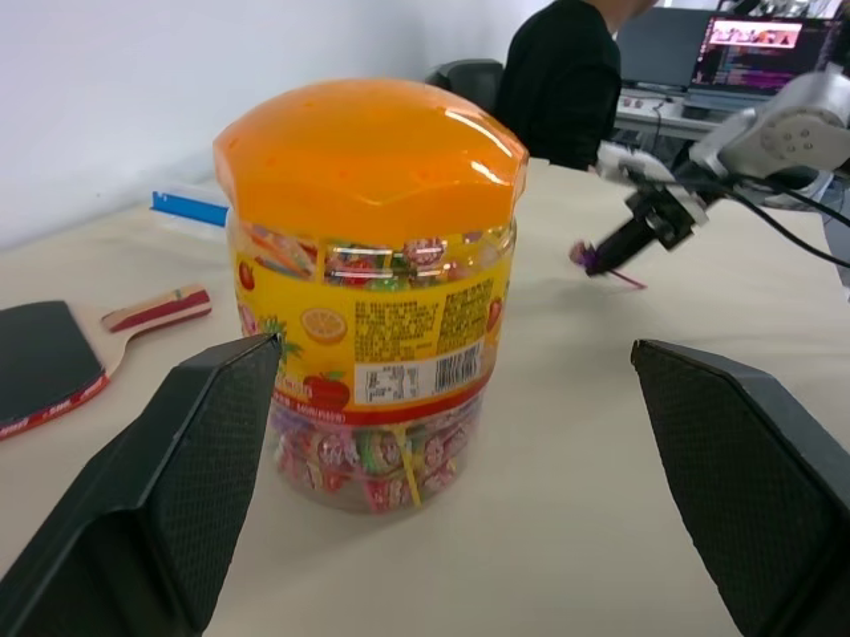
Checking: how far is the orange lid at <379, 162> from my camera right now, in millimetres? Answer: 181 mm
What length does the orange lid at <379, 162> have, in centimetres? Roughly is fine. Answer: 12 cm
